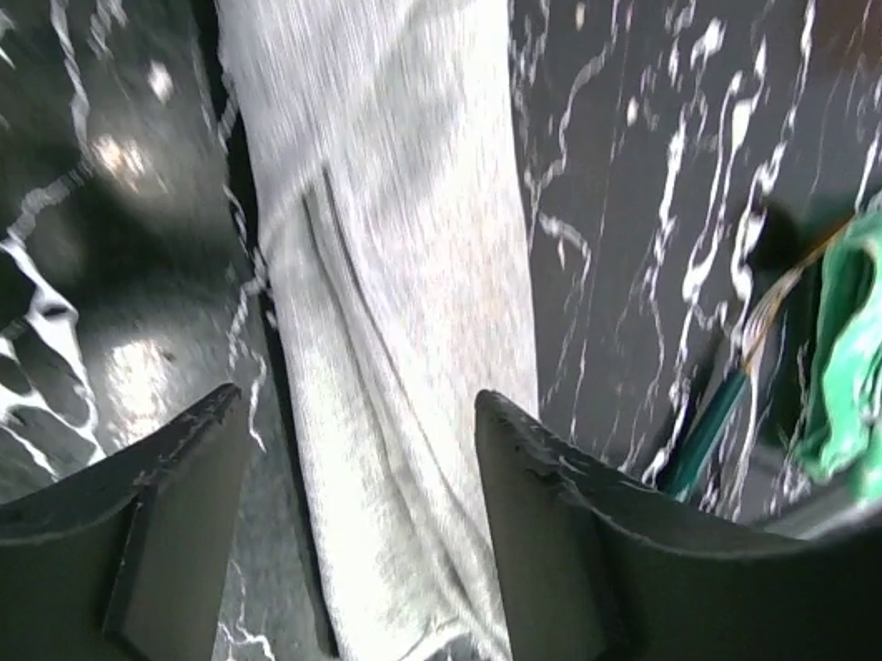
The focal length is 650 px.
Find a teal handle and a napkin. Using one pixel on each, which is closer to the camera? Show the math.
Teal handle: at (709, 427), depth ≈ 34.8 cm
Napkin: at (388, 245), depth ≈ 18.7 cm
Depths: 18.7 < 34.8
Closer: napkin
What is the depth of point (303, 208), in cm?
17.6
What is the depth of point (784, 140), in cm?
32.9
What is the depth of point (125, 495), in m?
0.082
